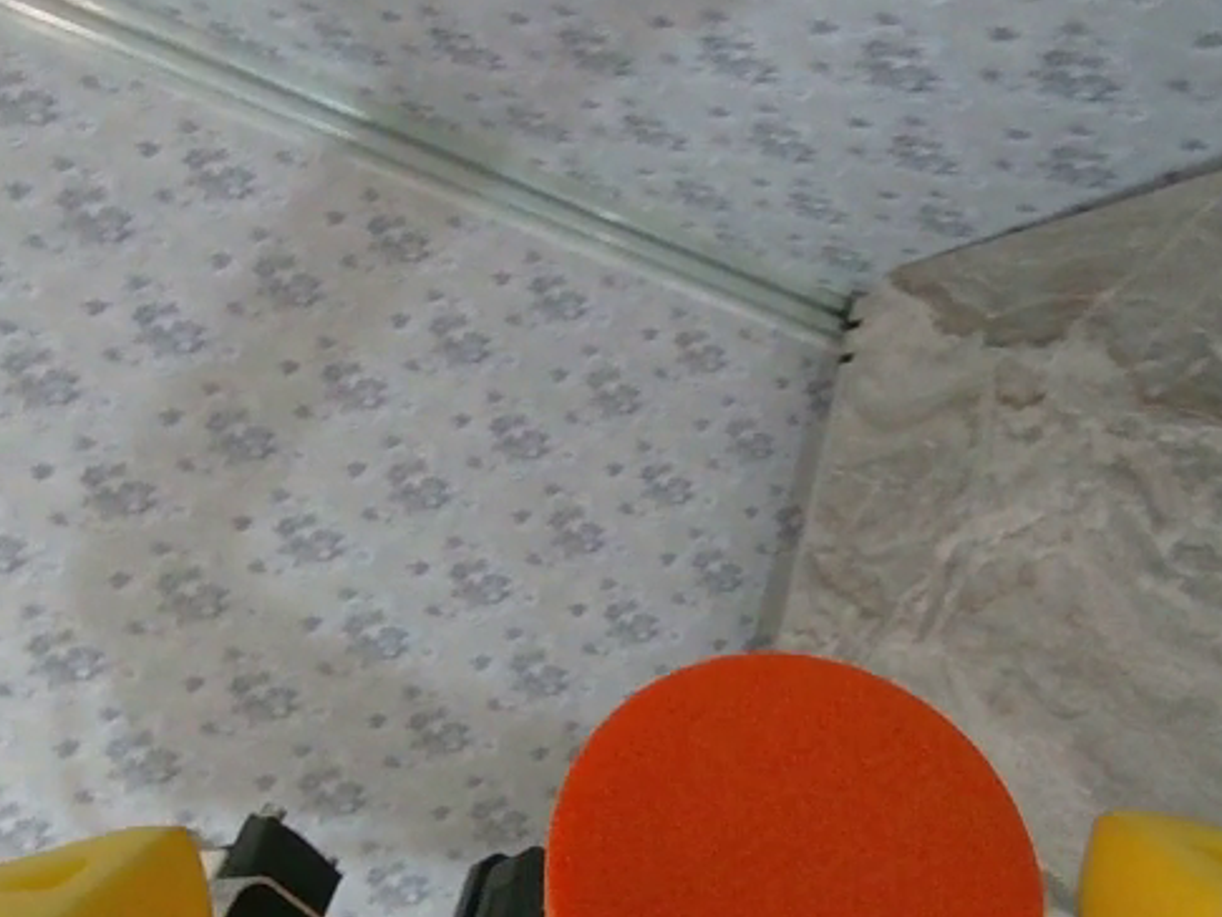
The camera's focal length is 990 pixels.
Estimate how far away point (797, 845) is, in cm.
9.5
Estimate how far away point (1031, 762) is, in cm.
51.0
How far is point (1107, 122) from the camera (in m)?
0.506
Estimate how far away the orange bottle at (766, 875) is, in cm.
9.3
